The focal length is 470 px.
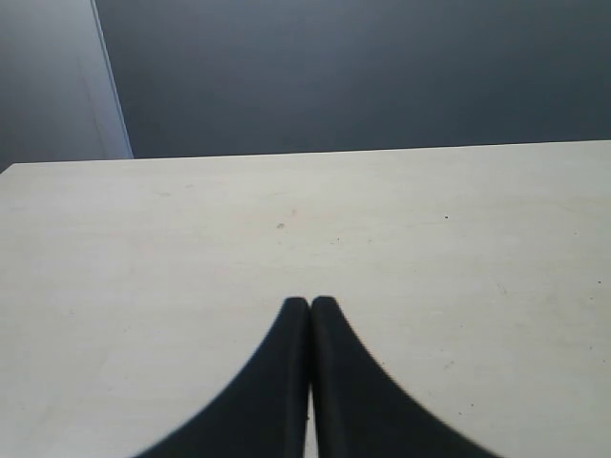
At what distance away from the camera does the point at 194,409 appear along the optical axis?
30.9cm

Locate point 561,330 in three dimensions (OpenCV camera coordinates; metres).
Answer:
(0.204, 0.097, 0.376)

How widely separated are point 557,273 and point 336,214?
232mm

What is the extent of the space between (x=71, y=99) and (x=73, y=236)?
23.97 inches

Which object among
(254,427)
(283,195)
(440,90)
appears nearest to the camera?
(254,427)

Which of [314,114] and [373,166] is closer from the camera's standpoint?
[373,166]

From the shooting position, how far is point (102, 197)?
60.7cm

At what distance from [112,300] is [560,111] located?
994 millimetres

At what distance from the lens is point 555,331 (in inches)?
14.77

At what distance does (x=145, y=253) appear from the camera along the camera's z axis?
496 millimetres

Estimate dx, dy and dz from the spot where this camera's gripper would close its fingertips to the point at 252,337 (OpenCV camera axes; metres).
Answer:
(-0.043, 0.073, 0.262)

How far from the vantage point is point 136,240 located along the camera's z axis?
1.695 ft

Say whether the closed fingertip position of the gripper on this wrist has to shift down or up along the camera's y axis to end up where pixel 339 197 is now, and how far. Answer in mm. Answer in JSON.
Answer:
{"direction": "up", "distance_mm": 45}

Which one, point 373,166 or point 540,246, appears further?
point 373,166

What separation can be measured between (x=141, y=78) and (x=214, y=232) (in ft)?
2.036

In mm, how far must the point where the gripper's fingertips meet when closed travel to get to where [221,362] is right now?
264

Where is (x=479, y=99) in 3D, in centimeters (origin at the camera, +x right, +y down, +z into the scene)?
(38.4, -23.6, 103.3)

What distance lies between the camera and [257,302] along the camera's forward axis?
0.418 meters

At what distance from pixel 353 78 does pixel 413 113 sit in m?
0.158

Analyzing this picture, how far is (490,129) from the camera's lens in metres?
1.066

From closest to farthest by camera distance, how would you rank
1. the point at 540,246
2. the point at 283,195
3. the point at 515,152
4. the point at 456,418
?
the point at 456,418 < the point at 540,246 < the point at 283,195 < the point at 515,152

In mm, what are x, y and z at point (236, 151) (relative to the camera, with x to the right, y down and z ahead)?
(-158, -133, 1100)

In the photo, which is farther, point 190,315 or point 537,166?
point 537,166

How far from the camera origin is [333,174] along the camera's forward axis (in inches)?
25.31

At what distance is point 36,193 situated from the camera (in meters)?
0.626

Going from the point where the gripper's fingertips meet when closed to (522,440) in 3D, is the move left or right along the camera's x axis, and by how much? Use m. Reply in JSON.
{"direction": "right", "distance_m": 0.134}

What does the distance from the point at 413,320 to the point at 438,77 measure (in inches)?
29.40
